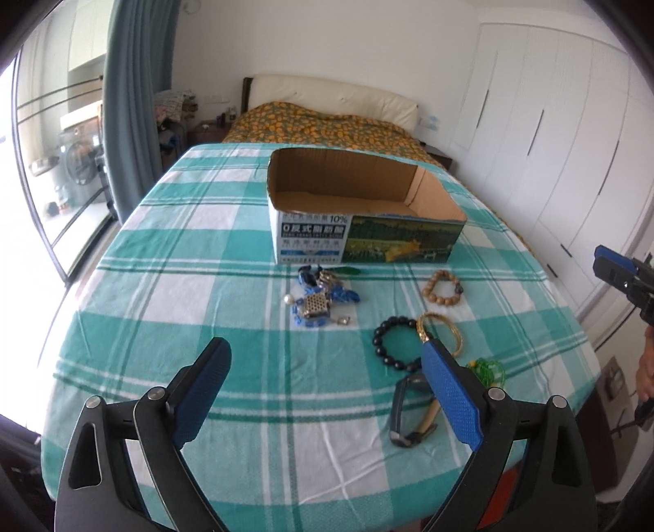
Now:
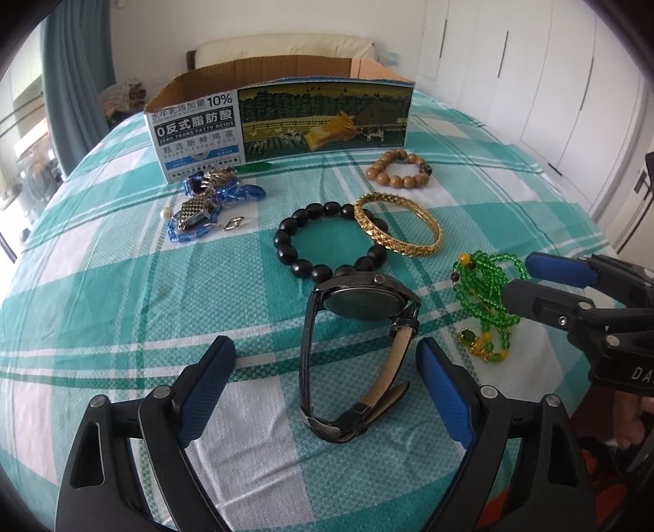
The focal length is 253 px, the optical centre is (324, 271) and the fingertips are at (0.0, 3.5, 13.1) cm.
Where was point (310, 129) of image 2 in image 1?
[390, 249]
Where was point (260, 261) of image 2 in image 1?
[363, 351]
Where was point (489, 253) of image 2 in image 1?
[487, 358]
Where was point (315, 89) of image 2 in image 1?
[403, 223]
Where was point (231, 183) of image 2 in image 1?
[339, 287]
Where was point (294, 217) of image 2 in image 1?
[383, 325]
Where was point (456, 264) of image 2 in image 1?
[467, 365]
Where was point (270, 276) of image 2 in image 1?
[369, 362]
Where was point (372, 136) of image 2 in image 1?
[427, 256]
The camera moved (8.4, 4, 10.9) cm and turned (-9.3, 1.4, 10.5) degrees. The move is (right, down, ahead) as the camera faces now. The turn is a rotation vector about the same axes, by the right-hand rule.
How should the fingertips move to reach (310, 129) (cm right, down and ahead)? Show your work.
Match in image 1: (390, 249)
Lens distortion: too large to triangulate
Estimated depth ≈ 22.2 cm
Right of the camera ≈ -1.4 cm
Down from the camera ≈ -13.9 cm
Offset = (right, down, depth) − fingertips = (-1.4, -13.9, 22.2) − (0.0, 3.5, 13.1) = (-1.4, -17.4, 9.1) cm
Would the fingertips close on that exact spot? no
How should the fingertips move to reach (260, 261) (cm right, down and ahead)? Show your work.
Match in image 1: (363, 351)
Lens distortion: small
Without the rotation = (363, 351) rotated by (9.3, -1.4, -10.5) degrees = (365, 300)
Parallax in x = 365 − 260 = 105 px
Pixels from centre = 365 − 324 = 41 px
Depth = (focal length × move right − pixels from centre × move ahead) / parallax = (253 × 8.4 − 41 × 10.9) / 105 = (2125.2 − 446.9) / 105 = 1678.3 / 105 = 16.0 cm
Right of the camera ≈ -4.2 cm
Down from the camera ≈ -0.6 cm
Offset = (right, down, depth) − fingertips = (-4.2, -0.6, 16.0) − (0.0, 3.5, 13.1) = (-4.2, -4.1, 2.9) cm
Would the fingertips close on that exact spot? no
